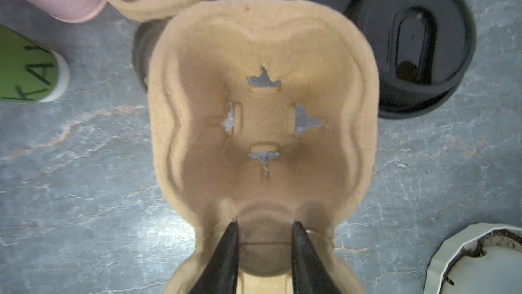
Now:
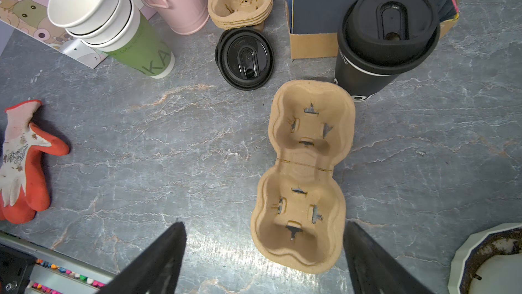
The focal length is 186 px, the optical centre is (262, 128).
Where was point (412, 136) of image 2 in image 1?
[394, 147]
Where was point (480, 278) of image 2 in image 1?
[453, 282]
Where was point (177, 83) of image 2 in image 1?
[84, 107]
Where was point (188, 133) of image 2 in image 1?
[119, 180]
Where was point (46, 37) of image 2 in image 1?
out of view
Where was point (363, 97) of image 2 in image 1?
hidden
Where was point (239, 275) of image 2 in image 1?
out of view
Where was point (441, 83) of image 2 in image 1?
hidden
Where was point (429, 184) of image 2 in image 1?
[410, 198]
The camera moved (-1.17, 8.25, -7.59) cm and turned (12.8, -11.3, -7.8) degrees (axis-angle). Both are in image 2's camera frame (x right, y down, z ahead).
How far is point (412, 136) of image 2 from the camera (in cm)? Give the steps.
In image 1: (394, 147)
Lens distortion: small
With the camera's turn undone = (394, 147) rotated by (-12.8, 11.3, 7.8) degrees = (463, 225)
Shift in y = 225 - 136 = 89 px
Pixels from centre = 225 - 128 = 97 px
Depth = (focal length · move down - pixels from centre · move ahead) / shift = (186 · 8.25 - 97 · (-7.59)) / 89 = (1534.5 - (-736.23)) / 89 = 2270.73 / 89 = 25.5 cm
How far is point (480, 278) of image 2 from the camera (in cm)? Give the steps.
In image 1: (453, 282)
Lens distortion: small, but non-square pixels can throw off triangulation
Depth ≈ 19.9 cm
